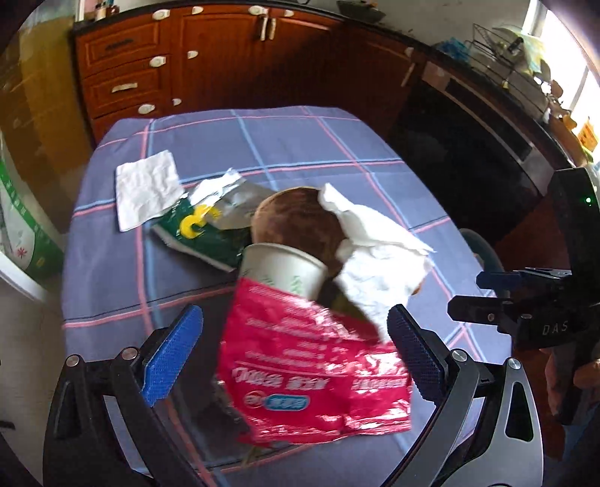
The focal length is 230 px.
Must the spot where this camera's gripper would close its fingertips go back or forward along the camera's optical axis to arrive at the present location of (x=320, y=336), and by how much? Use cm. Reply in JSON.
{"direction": "forward", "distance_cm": 2.1}

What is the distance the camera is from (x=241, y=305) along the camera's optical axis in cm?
13.7

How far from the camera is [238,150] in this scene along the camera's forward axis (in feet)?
1.052

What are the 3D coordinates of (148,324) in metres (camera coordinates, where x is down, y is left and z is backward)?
(0.072, 0.130, -0.170)

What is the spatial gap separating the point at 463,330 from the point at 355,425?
0.656 ft

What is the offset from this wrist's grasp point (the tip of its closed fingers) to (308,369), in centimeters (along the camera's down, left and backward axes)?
(5.0, -1.0, -1.0)

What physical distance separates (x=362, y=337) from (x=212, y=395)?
131mm

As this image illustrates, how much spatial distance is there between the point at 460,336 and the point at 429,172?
678 mm

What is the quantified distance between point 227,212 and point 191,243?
2.12 inches

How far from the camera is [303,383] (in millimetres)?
137

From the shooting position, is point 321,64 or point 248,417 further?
point 321,64

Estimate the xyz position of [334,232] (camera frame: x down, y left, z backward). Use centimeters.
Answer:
(-1.3, -4.4, -24.7)

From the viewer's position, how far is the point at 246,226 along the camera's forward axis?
240 millimetres

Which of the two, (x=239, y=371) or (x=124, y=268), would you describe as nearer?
(x=239, y=371)

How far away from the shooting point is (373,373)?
164 mm

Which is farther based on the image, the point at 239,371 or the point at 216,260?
the point at 216,260

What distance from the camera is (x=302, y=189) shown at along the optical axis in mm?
240

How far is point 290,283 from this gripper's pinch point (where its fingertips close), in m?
0.027

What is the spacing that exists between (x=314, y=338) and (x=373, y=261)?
0.241ft

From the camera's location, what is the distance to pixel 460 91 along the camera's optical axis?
0.471 metres

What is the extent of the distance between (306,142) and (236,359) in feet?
1.145

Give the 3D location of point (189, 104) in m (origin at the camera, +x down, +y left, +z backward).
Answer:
(-0.635, 0.469, -0.834)

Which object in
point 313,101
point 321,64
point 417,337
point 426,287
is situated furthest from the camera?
point 313,101

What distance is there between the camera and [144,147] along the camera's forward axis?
289 millimetres

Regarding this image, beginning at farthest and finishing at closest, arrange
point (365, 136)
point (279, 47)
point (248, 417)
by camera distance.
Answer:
point (279, 47), point (365, 136), point (248, 417)

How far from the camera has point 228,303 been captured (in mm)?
200

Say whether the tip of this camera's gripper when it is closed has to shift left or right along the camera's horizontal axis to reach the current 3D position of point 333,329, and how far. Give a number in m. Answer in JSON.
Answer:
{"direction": "right", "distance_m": 0.029}
